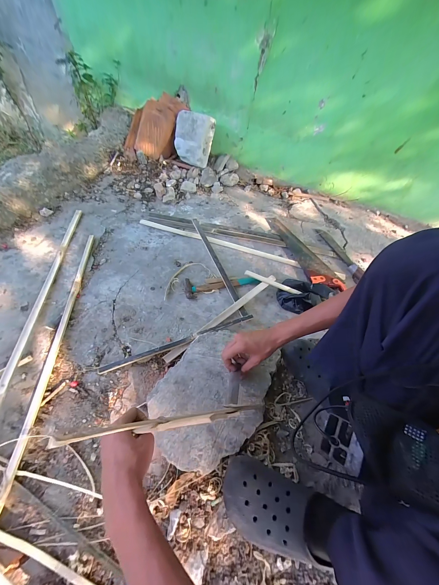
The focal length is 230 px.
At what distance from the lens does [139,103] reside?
5.258 ft

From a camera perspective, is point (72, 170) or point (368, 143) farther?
point (72, 170)

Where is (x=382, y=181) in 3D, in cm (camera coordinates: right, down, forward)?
(78.7, -53.7, 109.3)

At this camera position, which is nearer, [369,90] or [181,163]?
[369,90]

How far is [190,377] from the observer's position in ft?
1.83

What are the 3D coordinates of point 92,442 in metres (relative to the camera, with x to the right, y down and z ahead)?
(-0.288, 0.342, 0.512)

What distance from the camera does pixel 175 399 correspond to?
0.53m

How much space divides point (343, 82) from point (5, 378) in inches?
61.16

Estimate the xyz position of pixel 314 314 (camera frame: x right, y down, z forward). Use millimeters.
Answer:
(217, 50, 516)

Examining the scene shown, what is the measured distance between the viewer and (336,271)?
896 mm

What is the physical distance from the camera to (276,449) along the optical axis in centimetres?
52.5

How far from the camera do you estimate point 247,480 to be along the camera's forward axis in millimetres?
438

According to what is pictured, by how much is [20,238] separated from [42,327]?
1.574 feet

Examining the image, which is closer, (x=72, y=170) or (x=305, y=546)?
(x=305, y=546)

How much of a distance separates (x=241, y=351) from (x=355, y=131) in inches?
44.22

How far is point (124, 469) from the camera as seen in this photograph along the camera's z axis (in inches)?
12.39

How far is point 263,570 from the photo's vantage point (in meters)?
0.42

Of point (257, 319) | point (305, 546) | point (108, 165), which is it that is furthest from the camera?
point (108, 165)

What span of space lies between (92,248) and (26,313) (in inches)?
12.58

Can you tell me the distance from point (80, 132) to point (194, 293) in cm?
191.3

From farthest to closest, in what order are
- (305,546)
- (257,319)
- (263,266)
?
(263,266), (257,319), (305,546)

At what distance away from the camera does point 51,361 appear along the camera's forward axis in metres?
0.62

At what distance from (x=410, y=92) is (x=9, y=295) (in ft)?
5.29
